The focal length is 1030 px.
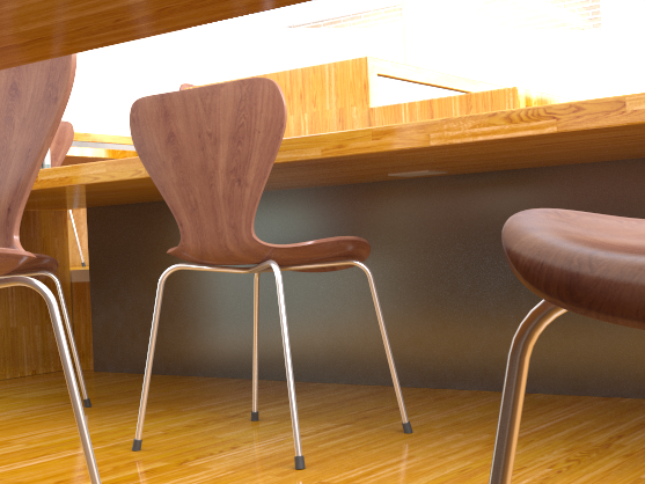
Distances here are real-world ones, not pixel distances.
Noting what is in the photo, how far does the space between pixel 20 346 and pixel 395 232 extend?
142 cm

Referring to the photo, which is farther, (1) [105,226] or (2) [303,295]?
(1) [105,226]

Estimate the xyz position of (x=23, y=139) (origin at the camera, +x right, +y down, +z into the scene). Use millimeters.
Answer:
(-389, -133, 1344)

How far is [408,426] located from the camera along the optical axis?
2072 millimetres

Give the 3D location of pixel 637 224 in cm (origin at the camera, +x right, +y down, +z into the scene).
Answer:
(23, -1, 75)

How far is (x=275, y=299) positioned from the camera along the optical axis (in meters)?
3.01

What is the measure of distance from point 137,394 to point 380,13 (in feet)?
20.0

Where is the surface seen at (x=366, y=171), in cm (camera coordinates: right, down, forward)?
(10, -16, 241)

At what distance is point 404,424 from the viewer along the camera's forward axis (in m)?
2.07

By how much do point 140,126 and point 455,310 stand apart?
1.03m

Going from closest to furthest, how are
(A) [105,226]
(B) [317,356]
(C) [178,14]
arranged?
1. (C) [178,14]
2. (B) [317,356]
3. (A) [105,226]

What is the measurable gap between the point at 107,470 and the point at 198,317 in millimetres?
1354

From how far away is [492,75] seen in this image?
7.55 metres

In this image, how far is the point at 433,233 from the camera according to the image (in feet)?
8.82

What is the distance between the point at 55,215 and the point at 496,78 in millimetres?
4678

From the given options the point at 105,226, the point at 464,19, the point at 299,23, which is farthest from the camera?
the point at 299,23

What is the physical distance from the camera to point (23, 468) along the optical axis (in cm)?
191

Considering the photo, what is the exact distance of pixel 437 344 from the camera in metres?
2.69

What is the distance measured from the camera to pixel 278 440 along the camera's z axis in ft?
6.77

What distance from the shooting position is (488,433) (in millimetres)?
2033

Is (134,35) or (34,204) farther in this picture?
(34,204)

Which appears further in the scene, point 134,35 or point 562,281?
point 134,35

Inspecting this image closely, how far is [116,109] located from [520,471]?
8.55 metres
